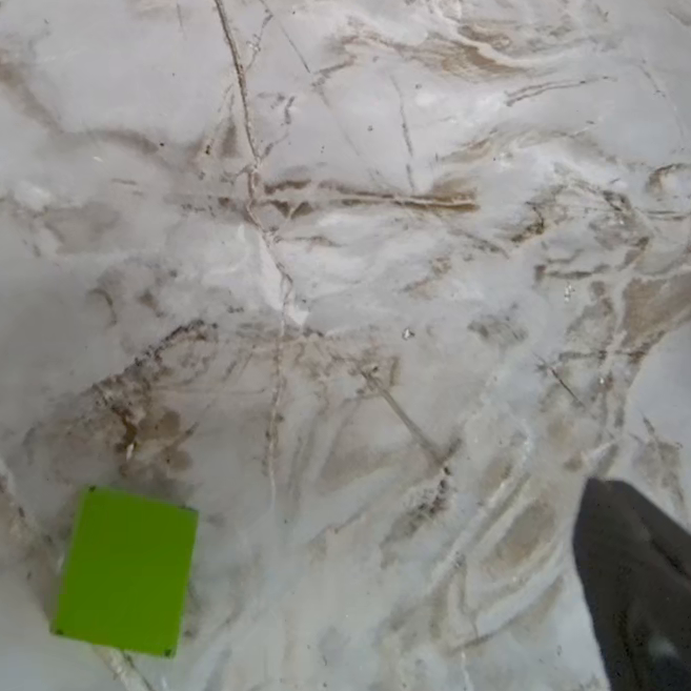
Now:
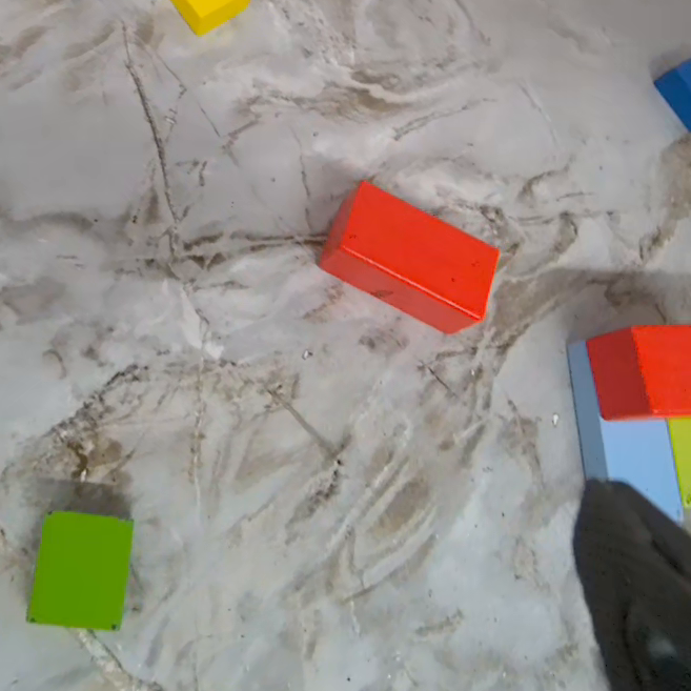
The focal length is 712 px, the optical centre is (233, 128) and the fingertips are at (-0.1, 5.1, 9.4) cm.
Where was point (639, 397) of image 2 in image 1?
out of view
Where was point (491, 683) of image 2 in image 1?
out of view
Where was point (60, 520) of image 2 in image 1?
[102, 502]
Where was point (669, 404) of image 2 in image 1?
out of view
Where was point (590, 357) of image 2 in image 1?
out of view
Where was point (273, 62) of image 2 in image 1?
[371, 2]
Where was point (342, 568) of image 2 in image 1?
[450, 607]
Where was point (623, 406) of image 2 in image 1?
out of view
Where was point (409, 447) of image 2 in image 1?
[530, 462]
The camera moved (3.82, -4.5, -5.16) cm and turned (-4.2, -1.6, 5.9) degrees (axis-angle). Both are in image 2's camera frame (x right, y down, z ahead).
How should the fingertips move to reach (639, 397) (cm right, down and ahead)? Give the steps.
Match in image 1: out of view, so can't triangulate
Estimated depth ≈ 25.4 cm
Right of the camera ≈ 14.5 cm
Down from the camera ≈ 8.9 cm
Offset = (right, down, depth) − fingertips = (14.5, 8.9, 25.4) − (-0.1, 5.1, 9.4) = (14.6, 3.8, 16.0) cm
Between the fingers? no
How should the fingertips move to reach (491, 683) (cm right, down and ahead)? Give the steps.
Match in image 1: out of view, so can't triangulate
Estimated depth ≈ 24.7 cm
Right of the camera ≈ 9.0 cm
Down from the camera ≈ 18.0 cm
Offset = (right, down, depth) − fingertips = (9.0, 18.0, 24.7) − (-0.1, 5.1, 9.4) = (9.1, 12.9, 15.3) cm
Between the fingers? no
